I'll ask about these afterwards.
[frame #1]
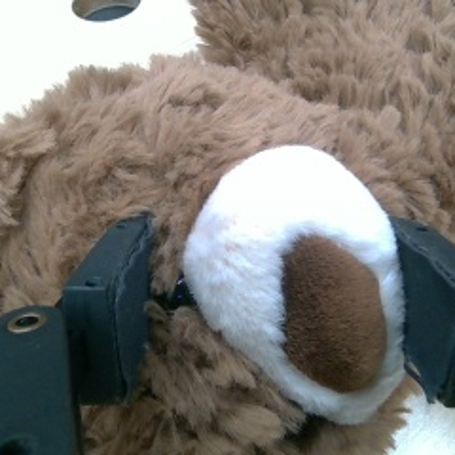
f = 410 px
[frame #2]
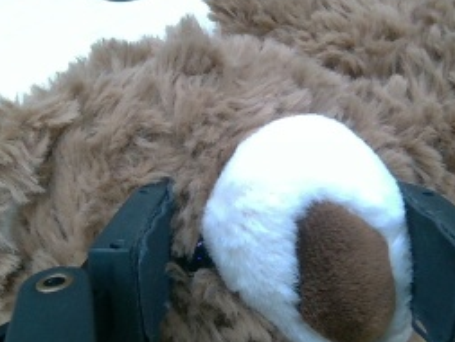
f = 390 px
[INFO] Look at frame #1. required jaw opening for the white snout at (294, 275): 4.7 centimeters
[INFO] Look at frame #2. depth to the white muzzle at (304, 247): 6.7 centimeters
